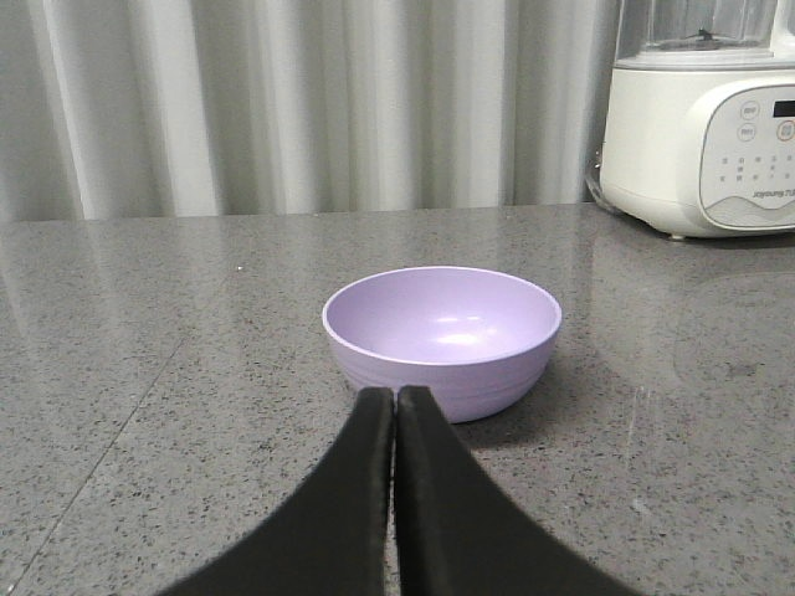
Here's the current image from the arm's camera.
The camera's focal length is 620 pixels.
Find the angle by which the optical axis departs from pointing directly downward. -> 67 degrees
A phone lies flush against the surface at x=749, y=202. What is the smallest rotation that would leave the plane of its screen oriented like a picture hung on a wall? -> 2 degrees
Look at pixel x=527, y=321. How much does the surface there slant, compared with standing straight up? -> 21 degrees
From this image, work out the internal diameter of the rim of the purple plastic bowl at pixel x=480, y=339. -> 13 cm
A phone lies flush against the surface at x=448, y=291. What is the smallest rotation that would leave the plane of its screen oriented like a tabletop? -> 68 degrees
